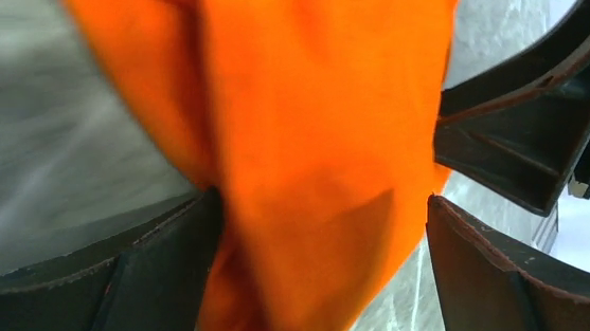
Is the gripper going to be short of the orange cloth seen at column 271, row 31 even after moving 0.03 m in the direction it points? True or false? false
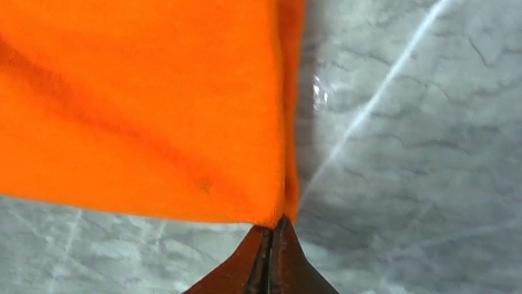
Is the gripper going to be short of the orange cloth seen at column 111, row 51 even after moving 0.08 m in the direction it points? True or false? false
